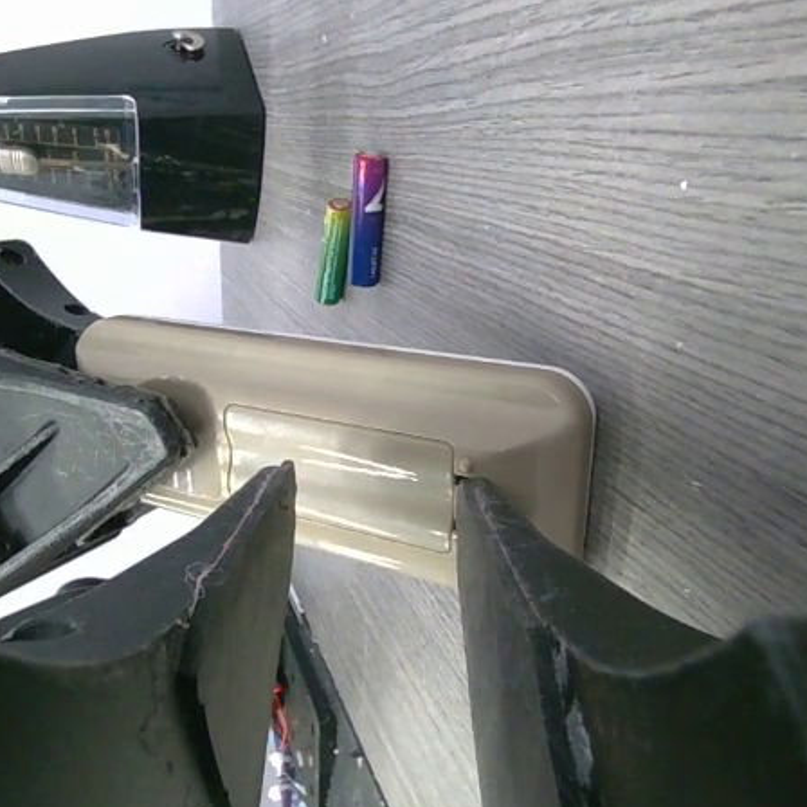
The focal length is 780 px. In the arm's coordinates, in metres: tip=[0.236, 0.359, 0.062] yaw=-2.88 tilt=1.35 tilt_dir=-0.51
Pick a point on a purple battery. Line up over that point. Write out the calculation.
Purple battery: pixel (368, 188)
Spot straight below the gripper: (423, 486)
Error right in the image ≈ -0.108 m
Error up in the image ≈ 0.071 m
Image right, in the arm's axes = (cos(yaw), sin(yaw)) = (cos(-2.88), sin(-2.88)) = (-0.966, -0.259)
Image up, in the arm's axes = (-sin(yaw), cos(yaw)) = (0.259, -0.966)
Move = error right · image right + error up · image up = -0.108 · (-0.966, -0.259) + 0.071 · (0.259, -0.966) = (0.123, -0.041) m
Goal = tip + move = (0.236, 0.359) + (0.123, -0.041) = (0.359, 0.318) m
Length of the move = √(0.123² + (-0.041)²) = 0.130 m
Lined up to begin with (within 0.02 m)? 0.130 ≥ 0.02, so no
